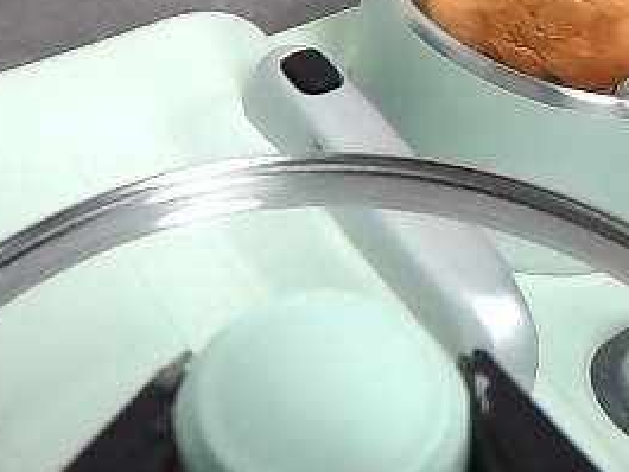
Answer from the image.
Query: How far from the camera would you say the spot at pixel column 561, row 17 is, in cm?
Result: About 38.6 cm from the camera.
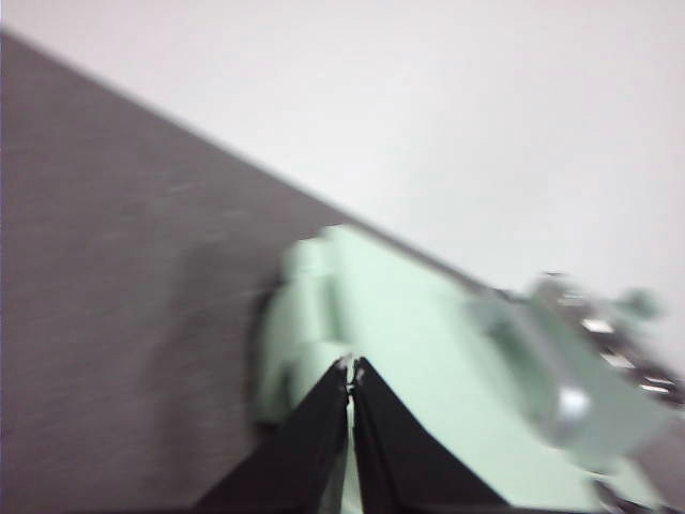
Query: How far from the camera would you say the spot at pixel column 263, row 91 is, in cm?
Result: About 67.3 cm from the camera.
